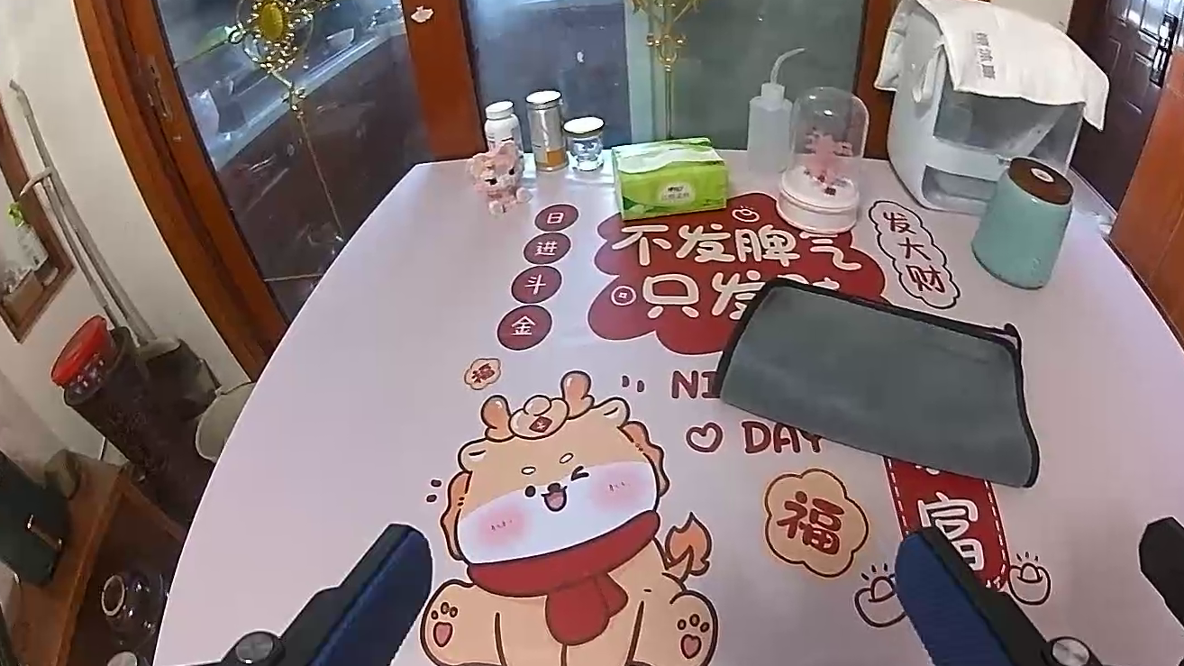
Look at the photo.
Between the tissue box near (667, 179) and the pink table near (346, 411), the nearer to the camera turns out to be the pink table.
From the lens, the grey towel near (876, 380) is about forty-seven centimetres away.
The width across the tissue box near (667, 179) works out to fourteen centimetres.
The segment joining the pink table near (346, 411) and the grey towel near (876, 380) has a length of fifty centimetres.
